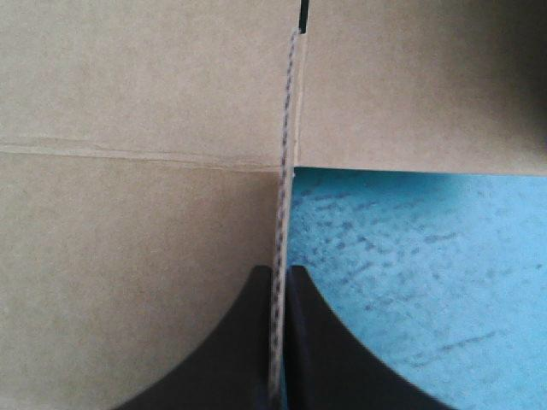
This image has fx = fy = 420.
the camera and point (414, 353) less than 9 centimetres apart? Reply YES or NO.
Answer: NO
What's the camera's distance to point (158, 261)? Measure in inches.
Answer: Close to 7.1 inches.
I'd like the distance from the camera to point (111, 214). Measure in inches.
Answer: The camera is 7.3 inches from point (111, 214).
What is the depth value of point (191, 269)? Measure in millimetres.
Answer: Maybe 179 millimetres.
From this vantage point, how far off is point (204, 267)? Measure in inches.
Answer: I'd say 7.0 inches.
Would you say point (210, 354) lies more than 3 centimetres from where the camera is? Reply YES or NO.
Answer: YES
